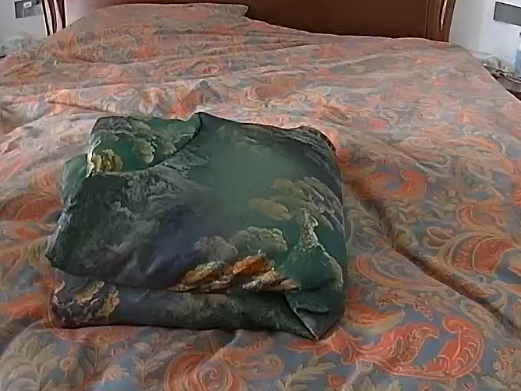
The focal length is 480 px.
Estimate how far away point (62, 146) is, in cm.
73.5
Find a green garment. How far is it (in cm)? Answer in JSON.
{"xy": [204, 220], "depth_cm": 38.0}
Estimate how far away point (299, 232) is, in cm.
39.7
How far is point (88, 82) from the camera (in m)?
1.19
